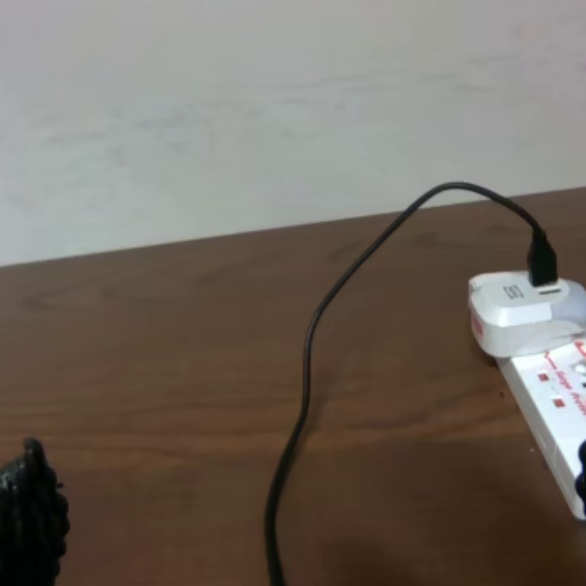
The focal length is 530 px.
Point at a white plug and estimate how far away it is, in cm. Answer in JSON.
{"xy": [529, 318], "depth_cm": 32.0}
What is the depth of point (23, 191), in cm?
61.3
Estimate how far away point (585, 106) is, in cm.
54.7
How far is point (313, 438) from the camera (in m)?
0.336
